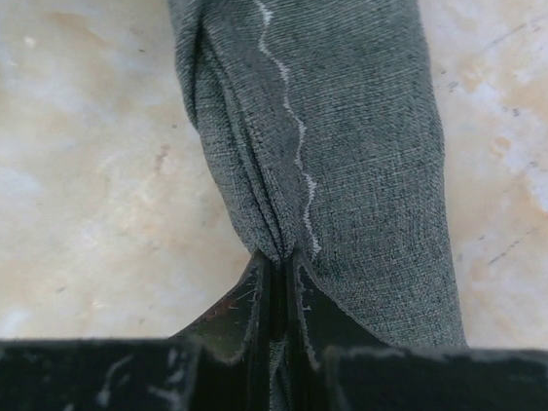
In camera coordinates, the surface at <90, 56> has a depth of 0.144 m.
The surface at <433, 248> is at a depth of 0.150 m.
Judging by eye, the surface at <208, 333> is 0.078 m from the camera.
Seen from the camera, the surface at <74, 122> lies at a depth of 0.147 m.
The distance separating the surface at <258, 85> and the surface at <90, 56> is roughly 0.059 m.
distance from the surface at <208, 333> to the surface at <433, 248> is roughly 0.101 m
The z-distance from the camera to the surface at <71, 29> is 0.142 m.
